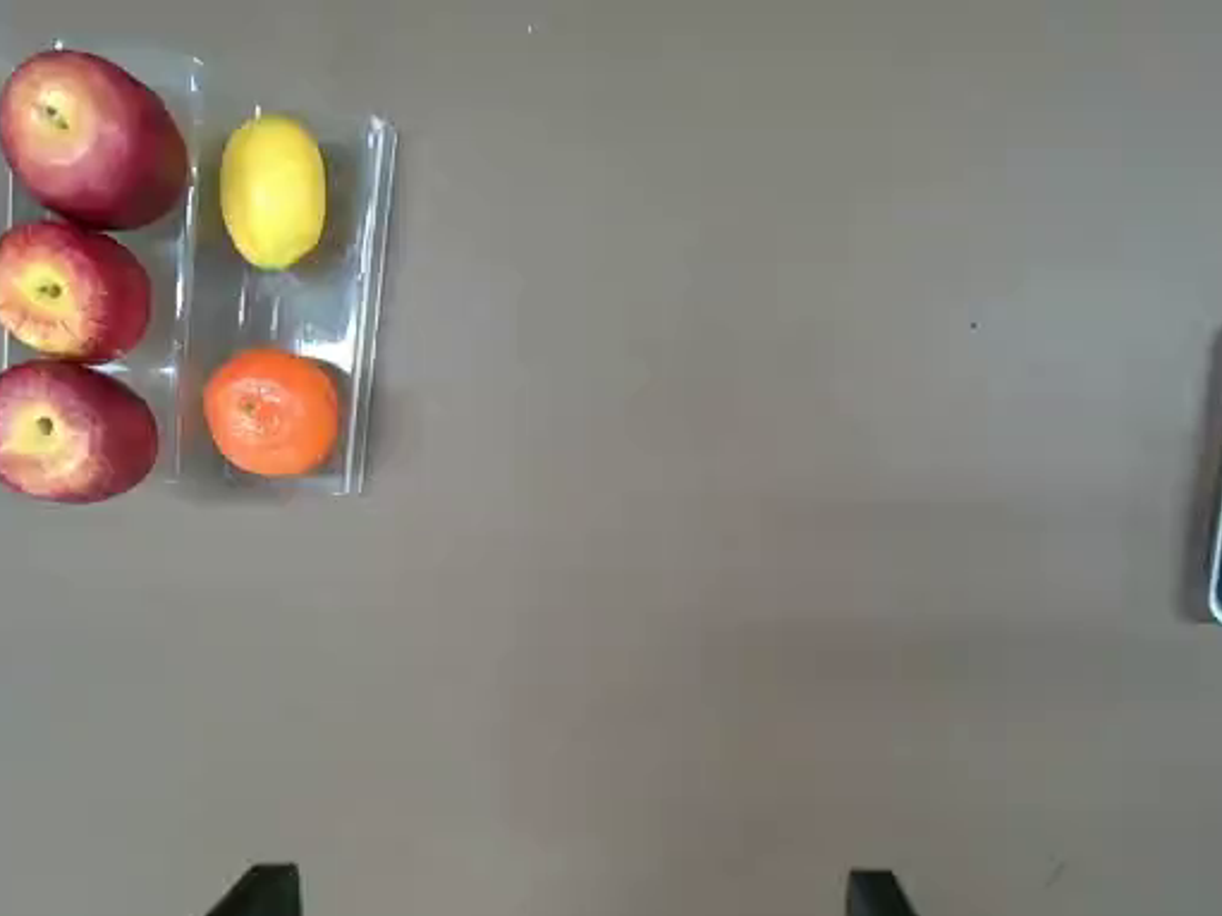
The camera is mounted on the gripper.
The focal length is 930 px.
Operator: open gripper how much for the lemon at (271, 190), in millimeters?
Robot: 58 millimeters
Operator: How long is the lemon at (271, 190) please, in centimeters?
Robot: 8.2 centimeters
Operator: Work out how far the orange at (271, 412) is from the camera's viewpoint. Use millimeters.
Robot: 524 millimeters
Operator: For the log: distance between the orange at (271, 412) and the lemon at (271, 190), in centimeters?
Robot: 12.0 centimeters
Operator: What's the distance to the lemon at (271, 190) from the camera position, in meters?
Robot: 0.501 meters
